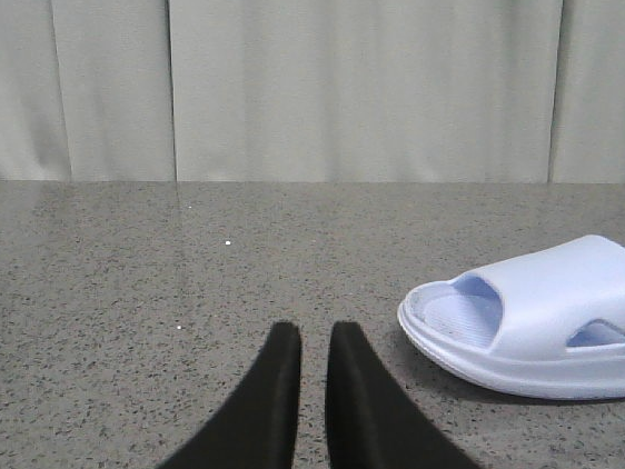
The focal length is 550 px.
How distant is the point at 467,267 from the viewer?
42.3 centimetres

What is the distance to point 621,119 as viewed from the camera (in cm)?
62.4

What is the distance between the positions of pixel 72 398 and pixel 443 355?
18.4cm

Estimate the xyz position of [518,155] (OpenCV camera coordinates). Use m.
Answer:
(0.242, -0.094, 0.641)

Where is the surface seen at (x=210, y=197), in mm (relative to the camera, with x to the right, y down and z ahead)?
(-109, -40, 585)

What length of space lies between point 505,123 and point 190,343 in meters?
0.468

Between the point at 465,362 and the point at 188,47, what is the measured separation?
460mm

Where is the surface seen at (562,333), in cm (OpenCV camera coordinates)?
(11.9, 4.7, 26.6)

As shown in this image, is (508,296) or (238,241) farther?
(238,241)

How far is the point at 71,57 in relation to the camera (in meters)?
0.583

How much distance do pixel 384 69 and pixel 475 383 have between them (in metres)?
0.432

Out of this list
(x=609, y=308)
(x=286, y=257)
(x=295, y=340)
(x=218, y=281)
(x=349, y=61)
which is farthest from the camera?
(x=349, y=61)

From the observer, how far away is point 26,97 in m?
0.611

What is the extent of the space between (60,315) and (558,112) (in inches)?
21.65

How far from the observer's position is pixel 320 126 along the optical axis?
2.059 ft

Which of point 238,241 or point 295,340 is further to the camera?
point 238,241

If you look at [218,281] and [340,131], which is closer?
[218,281]

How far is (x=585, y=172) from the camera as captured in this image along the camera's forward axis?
2.115ft

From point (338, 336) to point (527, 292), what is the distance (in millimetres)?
205

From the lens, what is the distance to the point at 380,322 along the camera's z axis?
344mm

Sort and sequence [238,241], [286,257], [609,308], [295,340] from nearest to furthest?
[295,340] < [609,308] < [286,257] < [238,241]

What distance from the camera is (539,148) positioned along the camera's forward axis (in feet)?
2.083

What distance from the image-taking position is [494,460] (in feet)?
0.788
